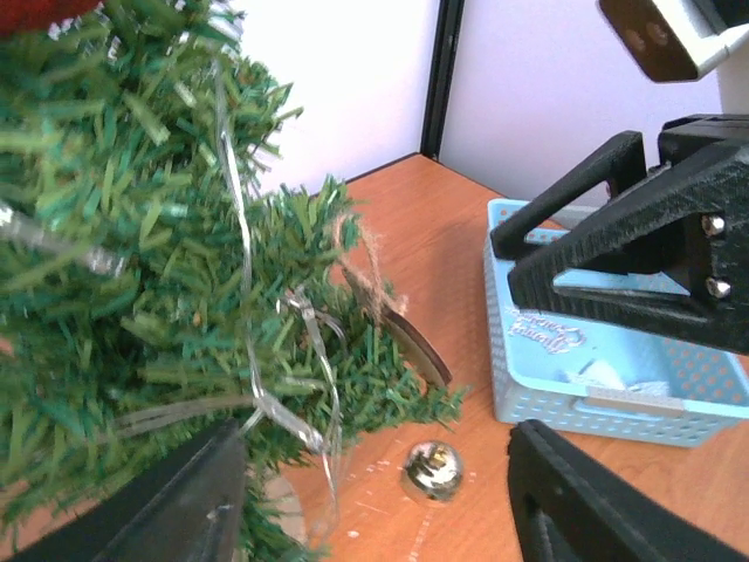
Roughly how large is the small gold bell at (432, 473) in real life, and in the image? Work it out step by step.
Physical span ~ 3.5 cm
Edge pixels: (432, 441), (432, 505)
Apparent span = 505 - 441 = 64 px
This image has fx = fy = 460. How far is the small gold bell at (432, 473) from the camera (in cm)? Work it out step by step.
Distance = focal length * physical span / apparent span = 460 * 3.5 / 64 = 25.2 cm
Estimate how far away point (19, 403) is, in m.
0.11
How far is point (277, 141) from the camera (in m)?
0.67
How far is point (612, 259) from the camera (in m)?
0.21
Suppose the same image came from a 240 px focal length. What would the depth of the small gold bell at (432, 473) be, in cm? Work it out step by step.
Distance = focal length * physical span / apparent span = 240 * 3.5 / 64 = 13.1 cm
